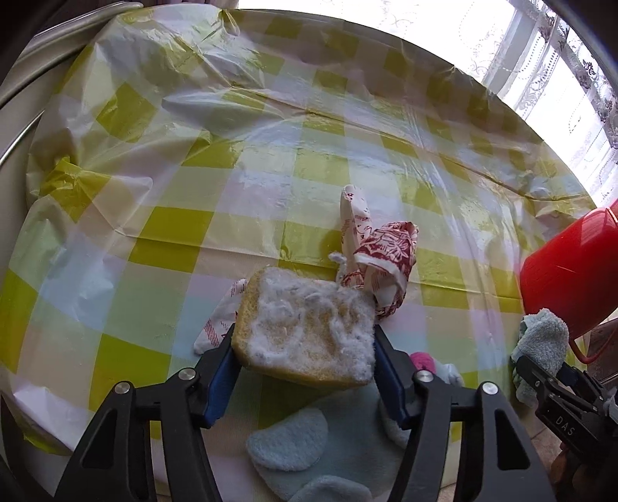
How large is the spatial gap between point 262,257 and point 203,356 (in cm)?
9.0

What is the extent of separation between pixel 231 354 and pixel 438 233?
21.8 centimetres

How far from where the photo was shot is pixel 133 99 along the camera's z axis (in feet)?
0.471

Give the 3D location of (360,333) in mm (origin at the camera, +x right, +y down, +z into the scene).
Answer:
(23, 28, 94)

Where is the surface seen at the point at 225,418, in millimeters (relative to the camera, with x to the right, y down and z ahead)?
(-44, 85, 108)

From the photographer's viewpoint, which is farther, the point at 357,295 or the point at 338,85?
the point at 338,85

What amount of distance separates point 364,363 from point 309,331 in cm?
2.6

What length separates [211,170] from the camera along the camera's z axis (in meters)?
0.199

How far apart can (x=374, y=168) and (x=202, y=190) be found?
0.183m

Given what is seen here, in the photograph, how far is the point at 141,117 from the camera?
0.160 metres

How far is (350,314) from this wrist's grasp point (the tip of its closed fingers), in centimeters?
4.1

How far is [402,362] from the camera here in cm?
8.1

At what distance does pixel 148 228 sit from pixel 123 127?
112mm

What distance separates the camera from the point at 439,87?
327 millimetres

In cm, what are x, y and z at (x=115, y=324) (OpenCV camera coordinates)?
(-12.5, 3.9, 11.6)

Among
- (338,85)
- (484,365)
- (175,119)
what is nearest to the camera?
(484,365)

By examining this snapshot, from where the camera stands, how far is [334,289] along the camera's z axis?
0.104m

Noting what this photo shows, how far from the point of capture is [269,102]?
263mm

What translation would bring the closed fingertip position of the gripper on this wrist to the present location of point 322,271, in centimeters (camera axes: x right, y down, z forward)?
(1.2, -3.1, 3.5)

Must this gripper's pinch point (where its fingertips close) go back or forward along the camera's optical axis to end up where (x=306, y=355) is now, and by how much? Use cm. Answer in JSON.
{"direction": "back", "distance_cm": 4.2}

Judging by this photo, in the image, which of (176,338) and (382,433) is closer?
(382,433)

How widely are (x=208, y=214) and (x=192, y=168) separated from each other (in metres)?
0.068

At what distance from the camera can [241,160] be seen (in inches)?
8.36

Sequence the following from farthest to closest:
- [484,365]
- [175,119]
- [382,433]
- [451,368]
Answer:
[175,119]
[484,365]
[451,368]
[382,433]

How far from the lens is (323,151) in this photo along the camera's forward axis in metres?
0.243

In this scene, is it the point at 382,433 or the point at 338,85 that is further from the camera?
the point at 338,85

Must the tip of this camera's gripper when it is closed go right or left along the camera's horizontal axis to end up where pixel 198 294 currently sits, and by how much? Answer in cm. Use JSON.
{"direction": "left", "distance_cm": 6.8}
